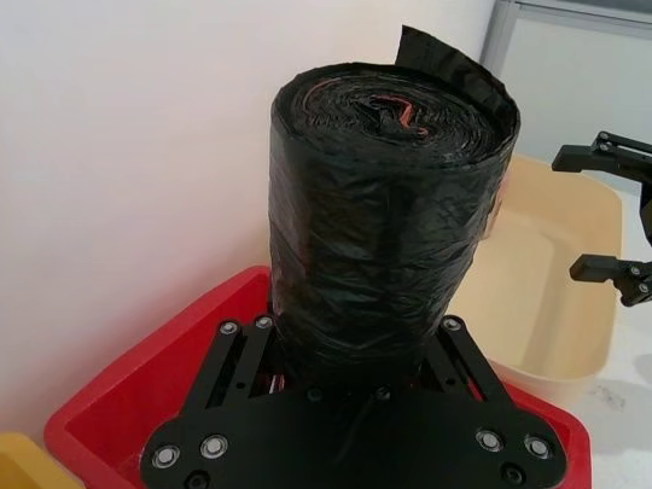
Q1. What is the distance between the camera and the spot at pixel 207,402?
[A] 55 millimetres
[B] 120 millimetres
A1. [B] 120 millimetres

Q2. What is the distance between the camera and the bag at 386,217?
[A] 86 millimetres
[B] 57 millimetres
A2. [A] 86 millimetres

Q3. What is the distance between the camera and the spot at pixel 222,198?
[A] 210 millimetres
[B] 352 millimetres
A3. [B] 352 millimetres

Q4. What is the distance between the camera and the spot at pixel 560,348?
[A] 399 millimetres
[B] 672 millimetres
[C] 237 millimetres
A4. [A] 399 millimetres

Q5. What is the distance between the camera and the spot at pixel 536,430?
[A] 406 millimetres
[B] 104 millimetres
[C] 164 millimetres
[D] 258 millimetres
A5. [B] 104 millimetres

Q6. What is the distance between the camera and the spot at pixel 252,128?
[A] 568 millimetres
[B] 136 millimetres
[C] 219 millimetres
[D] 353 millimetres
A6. [D] 353 millimetres

